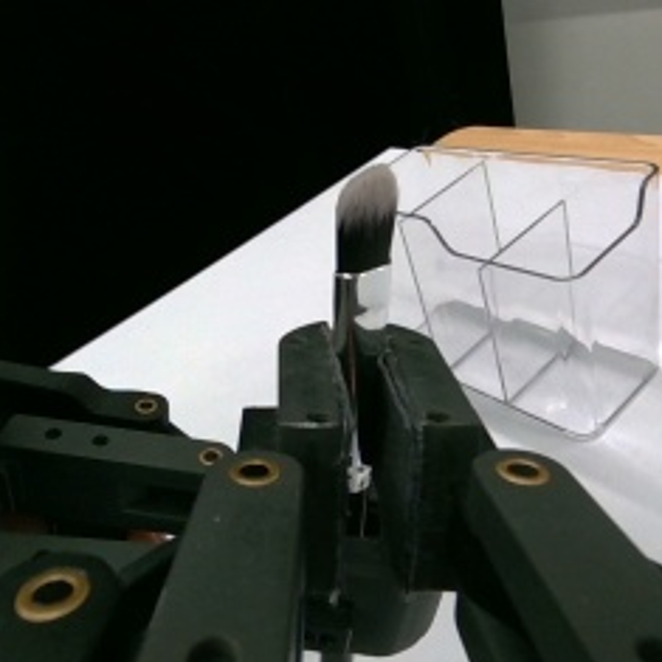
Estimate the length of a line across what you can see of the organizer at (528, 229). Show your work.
Physical size ≈ 11.7 cm
Edge pixels: (525, 156), (525, 412)
Apparent size = 412 - 156 = 256 px
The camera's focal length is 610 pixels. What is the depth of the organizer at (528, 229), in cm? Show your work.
Distance from the camera = focal length · physical size / apparent size = 610 · 11.7 / 256 = 27.9 cm
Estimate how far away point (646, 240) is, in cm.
23.5
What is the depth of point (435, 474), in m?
0.08
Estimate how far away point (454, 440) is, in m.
0.08
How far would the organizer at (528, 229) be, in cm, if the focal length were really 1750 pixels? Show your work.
Distance from the camera = focal length · physical size / apparent size = 1750 · 11.7 / 256 = 80.0 cm
